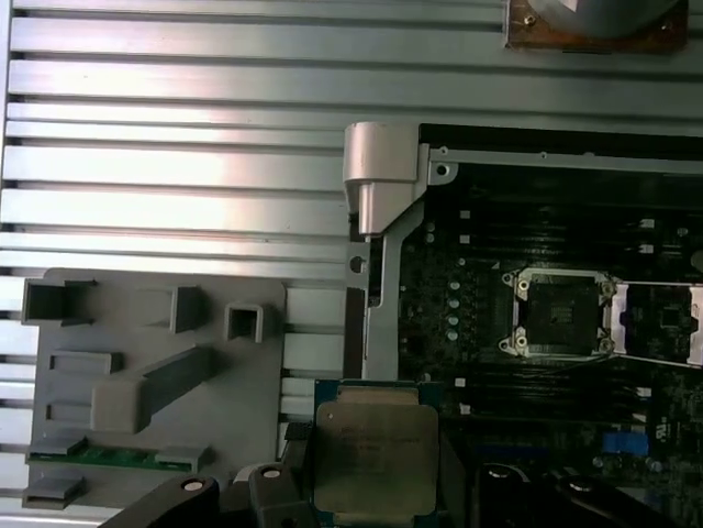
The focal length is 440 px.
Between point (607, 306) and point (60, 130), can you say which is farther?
point (60, 130)

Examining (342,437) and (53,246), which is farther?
(53,246)

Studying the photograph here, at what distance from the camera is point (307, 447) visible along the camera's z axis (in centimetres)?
13.6

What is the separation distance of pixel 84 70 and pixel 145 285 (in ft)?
0.699

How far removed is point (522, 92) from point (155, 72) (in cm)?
33.5

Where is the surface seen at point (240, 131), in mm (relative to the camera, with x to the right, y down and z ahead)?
(-99, -124, 394)

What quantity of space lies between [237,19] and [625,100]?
0.360m

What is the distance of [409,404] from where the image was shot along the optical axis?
0.494 ft

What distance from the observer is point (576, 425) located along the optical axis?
356 millimetres

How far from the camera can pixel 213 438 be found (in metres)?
0.380

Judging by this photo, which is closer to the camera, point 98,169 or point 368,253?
point 368,253

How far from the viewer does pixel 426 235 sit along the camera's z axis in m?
0.360

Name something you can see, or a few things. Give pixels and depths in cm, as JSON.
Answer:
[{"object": "cpu", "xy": [377, 455], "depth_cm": 14.9}]

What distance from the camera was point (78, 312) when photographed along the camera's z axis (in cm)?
38.5

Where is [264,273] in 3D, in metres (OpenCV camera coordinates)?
(-0.076, 0.004, 0.390)

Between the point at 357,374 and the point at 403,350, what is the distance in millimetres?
45

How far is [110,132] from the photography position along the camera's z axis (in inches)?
15.63

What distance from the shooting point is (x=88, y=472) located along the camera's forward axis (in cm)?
38.0
